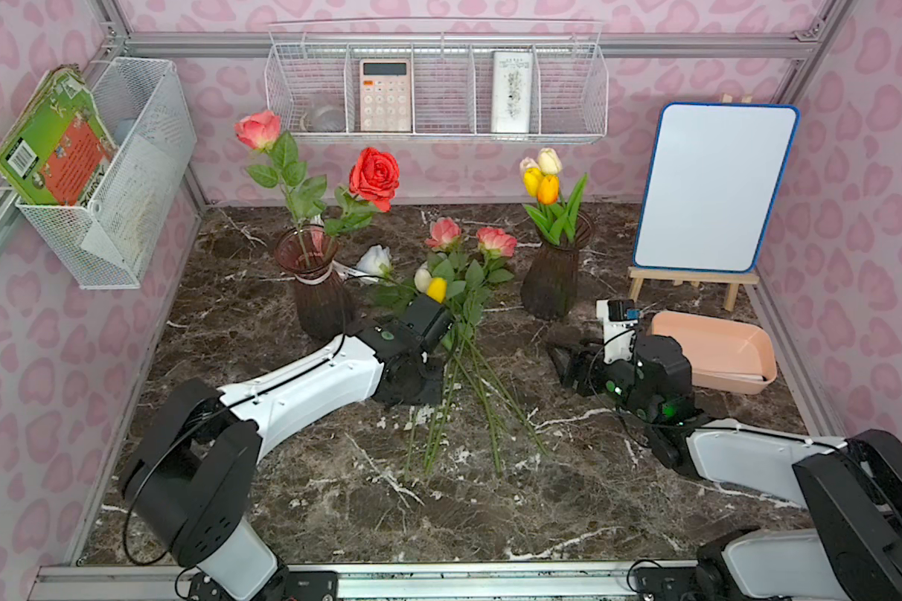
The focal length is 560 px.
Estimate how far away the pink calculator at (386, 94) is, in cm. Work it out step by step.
Edge pixels: (386, 57), (386, 132)
Real size ~ 12.7 cm
Size in the image = 132 - 57 = 75 px
Depth = focal length * real size / size in the image = 560 * 12.7 / 75 = 94.8 cm
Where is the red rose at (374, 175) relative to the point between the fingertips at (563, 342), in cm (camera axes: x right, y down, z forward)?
-28.7, -24.9, -16.1
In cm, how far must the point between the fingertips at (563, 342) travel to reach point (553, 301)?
11.2
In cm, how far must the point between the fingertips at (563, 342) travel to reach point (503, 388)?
13.6
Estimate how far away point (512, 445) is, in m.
0.888
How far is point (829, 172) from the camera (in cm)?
98.7
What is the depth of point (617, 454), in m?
0.878
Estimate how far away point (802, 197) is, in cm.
105.2
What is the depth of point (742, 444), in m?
0.579
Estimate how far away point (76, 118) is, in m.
0.767
